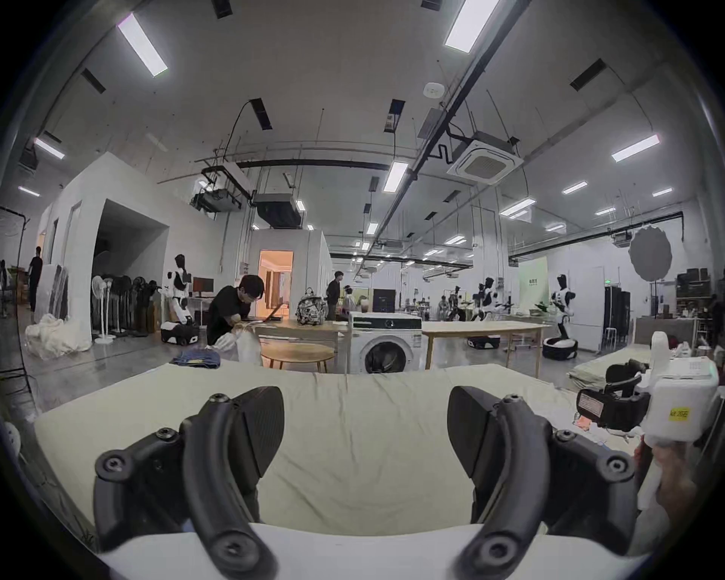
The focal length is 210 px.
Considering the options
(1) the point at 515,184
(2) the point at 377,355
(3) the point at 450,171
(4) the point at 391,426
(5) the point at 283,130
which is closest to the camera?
(4) the point at 391,426

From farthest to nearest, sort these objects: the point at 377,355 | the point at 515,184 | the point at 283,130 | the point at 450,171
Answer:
the point at 515,184 → the point at 283,130 → the point at 450,171 → the point at 377,355

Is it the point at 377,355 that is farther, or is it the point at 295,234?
the point at 295,234

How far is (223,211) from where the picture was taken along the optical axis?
17.413 ft

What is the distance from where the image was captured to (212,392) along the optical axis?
65.5cm

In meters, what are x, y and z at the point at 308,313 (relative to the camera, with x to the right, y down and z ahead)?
(-0.482, 0.205, 1.869)

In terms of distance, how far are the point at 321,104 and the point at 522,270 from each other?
6.451m

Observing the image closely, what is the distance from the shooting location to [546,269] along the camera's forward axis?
12.312 feet

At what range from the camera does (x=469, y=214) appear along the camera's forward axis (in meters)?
7.215

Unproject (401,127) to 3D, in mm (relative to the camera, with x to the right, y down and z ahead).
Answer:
(978, -4174, 4407)

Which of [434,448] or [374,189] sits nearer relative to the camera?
[434,448]

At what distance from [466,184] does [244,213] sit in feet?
24.860

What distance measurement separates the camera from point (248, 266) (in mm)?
6270

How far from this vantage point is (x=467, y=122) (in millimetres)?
3666

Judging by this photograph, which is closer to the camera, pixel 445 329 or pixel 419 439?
pixel 419 439

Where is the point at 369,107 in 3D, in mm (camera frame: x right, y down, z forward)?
(144, -4214, 3774)

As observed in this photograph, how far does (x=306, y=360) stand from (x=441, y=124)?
11.863ft

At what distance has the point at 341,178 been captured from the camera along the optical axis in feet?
22.913

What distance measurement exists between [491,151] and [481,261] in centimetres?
455.5

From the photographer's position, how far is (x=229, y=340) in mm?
1586

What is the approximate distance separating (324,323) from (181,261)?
3068 mm

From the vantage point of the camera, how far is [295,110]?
377.4cm

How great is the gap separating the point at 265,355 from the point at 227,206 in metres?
5.400
